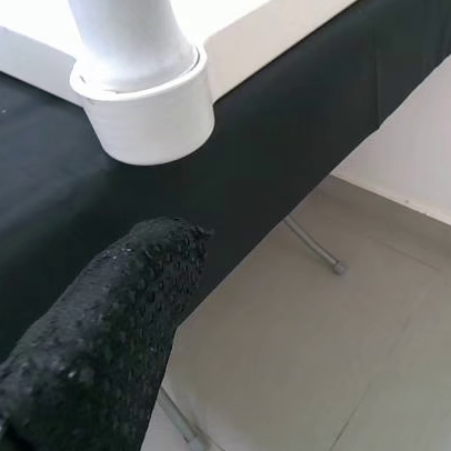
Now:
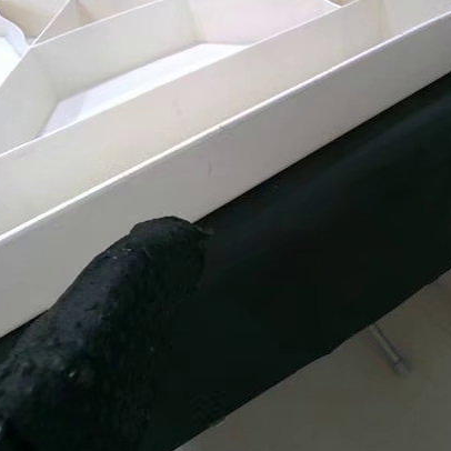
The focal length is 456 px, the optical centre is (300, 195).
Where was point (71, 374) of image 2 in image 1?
on the gripper
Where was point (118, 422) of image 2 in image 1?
on the gripper
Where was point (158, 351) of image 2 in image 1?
on the gripper
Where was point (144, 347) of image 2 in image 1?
on the gripper
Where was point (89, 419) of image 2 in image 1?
on the gripper
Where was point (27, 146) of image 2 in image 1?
out of view
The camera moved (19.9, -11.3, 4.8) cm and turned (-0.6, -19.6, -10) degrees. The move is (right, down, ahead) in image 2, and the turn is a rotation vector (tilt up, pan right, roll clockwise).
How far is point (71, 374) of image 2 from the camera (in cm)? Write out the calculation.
In image 1: it moves with the camera, so can't triangulate
Depth by eye ≈ 5.6 cm
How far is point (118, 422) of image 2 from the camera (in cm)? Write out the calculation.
In image 1: it moves with the camera, so can't triangulate
Depth by eye ≈ 6.3 cm
